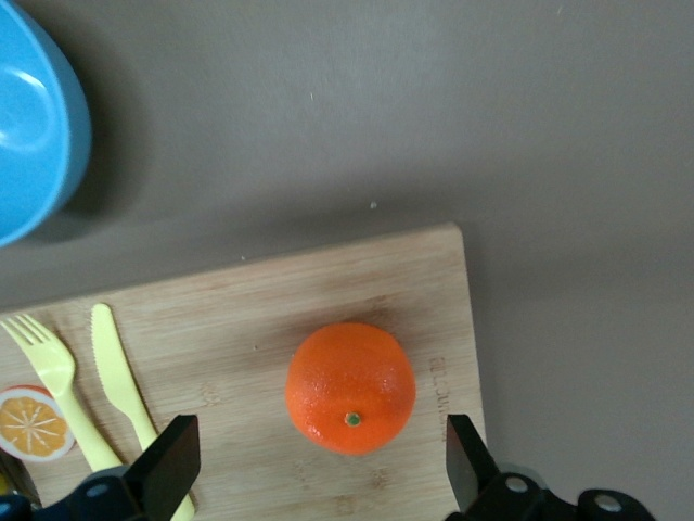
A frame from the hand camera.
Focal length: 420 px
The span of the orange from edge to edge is 7.3 cm.
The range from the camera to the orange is 22.0 cm.
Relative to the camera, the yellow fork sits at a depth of 26.7 cm.
